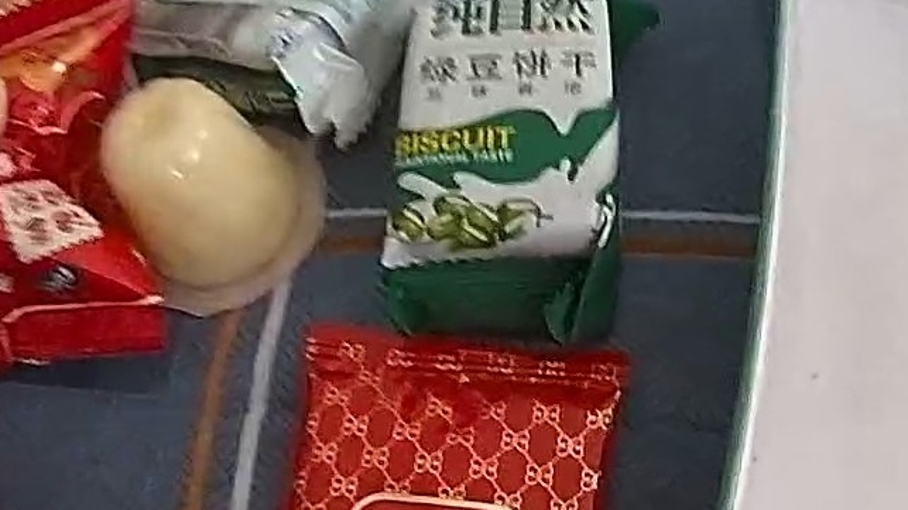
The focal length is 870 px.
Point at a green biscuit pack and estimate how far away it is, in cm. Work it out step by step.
Pixel: (502, 175)
Edges: (395, 146), (616, 176)
Apparent span = sqrt((616 - 395)**2 + (176 - 146)**2) = 223 px
Real span ~ 4.1 cm
Depth = focal length * real span / apparent span = 870 * 4.1 / 223 = 16.0 cm
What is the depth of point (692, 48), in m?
0.180
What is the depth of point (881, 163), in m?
0.160
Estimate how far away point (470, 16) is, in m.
0.166
